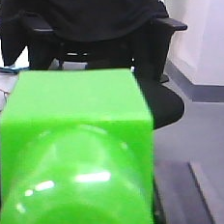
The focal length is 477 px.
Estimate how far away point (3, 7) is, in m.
1.83
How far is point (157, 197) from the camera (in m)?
0.09
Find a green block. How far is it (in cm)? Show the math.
Location: (73, 114)
Opposite edges: (0, 190), (154, 190)
Apparent span = 154 - 0 = 154 px
Actual span ≈ 2.9 cm
Depth = focal length × actual span / apparent span = 477 × 2.9 / 154 = 9.0 cm
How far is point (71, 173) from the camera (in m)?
0.08
